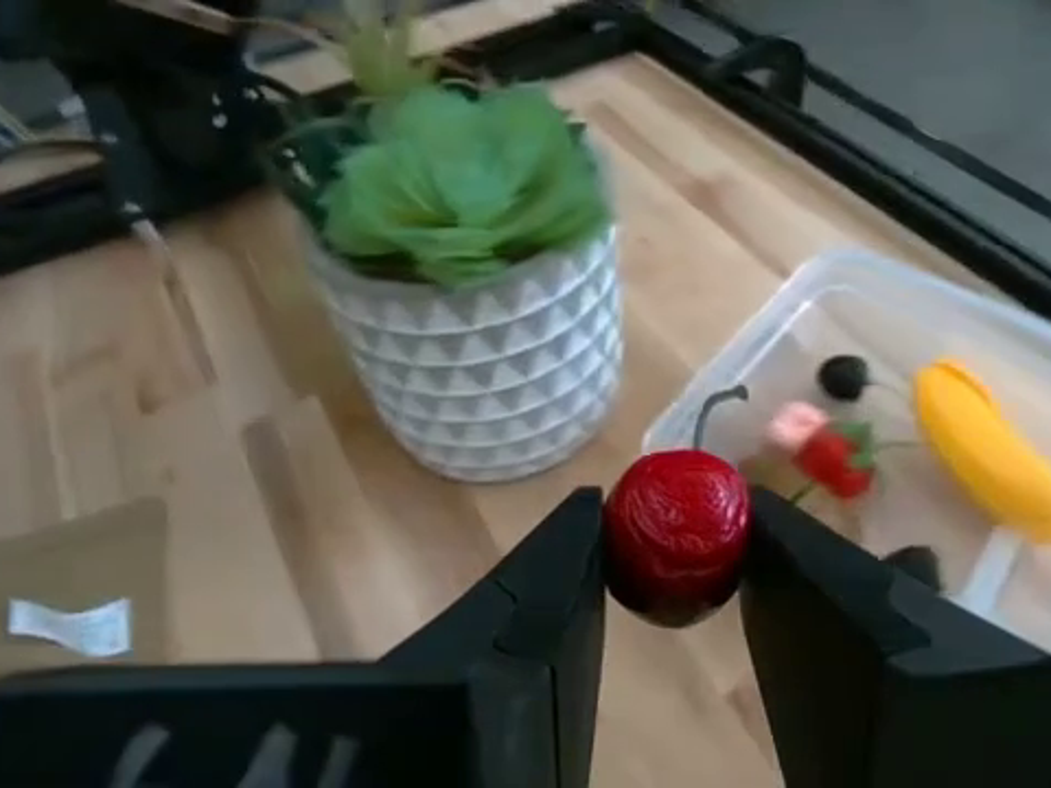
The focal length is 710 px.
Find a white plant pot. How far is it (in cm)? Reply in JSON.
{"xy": [489, 362], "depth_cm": 27.6}
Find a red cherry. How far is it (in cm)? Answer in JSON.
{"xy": [677, 502], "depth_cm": 9.2}
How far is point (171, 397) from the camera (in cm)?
39.0
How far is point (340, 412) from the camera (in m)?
0.377
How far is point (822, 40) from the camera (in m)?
2.435
